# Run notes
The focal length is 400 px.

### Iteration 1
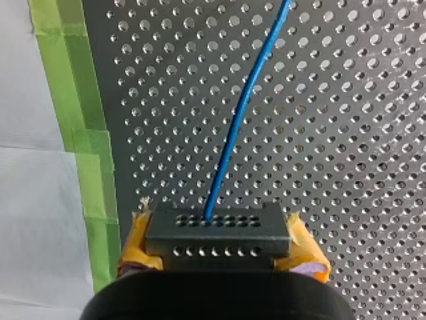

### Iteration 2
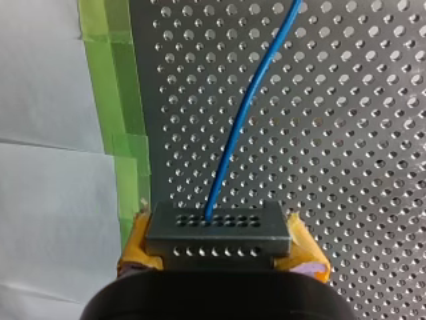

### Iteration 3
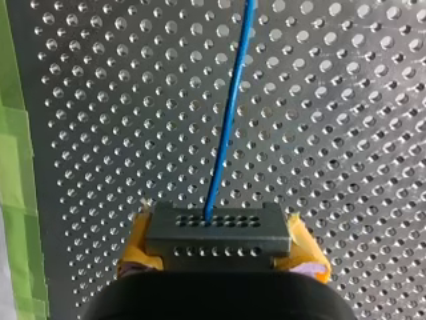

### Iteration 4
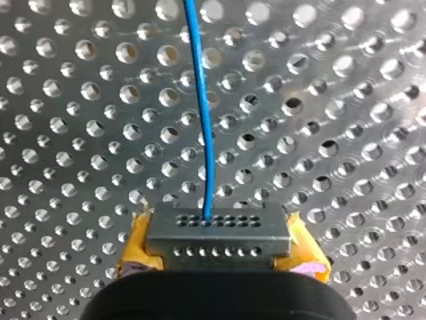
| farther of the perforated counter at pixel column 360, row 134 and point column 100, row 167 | point column 100, row 167 |
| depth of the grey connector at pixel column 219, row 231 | 11.6 cm |
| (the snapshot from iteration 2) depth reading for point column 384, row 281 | 44.2 cm |
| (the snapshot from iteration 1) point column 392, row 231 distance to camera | 42.4 cm |
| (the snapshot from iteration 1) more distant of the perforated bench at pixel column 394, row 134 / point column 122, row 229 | point column 122, row 229 |
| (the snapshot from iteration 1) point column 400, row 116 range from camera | 37.5 cm |
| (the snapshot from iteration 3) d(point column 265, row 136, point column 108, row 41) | 14.9 cm |
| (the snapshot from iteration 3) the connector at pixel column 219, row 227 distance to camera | 11.8 cm |
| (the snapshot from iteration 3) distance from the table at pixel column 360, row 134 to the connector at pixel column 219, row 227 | 24.2 cm |
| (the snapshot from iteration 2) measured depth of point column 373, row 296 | 44.9 cm |
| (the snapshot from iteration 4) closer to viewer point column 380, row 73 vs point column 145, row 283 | point column 145, row 283 |
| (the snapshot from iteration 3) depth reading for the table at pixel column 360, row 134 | 32.5 cm |
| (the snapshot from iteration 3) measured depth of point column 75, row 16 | 31.8 cm |
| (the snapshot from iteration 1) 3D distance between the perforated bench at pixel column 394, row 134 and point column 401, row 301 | 21.1 cm |
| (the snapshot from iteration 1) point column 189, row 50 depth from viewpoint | 36.9 cm |
